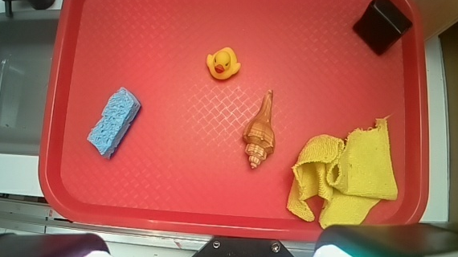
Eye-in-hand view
Is it false that the black box at [382, 24] sits left of the photo's centre?
yes
To retreat from the black box at [382, 24], should a gripper at the image's centre head left or right in the picture?
left
Where, right or left, would the tray at [74, 79] be in a left-right mirrored copy of the picture?
right
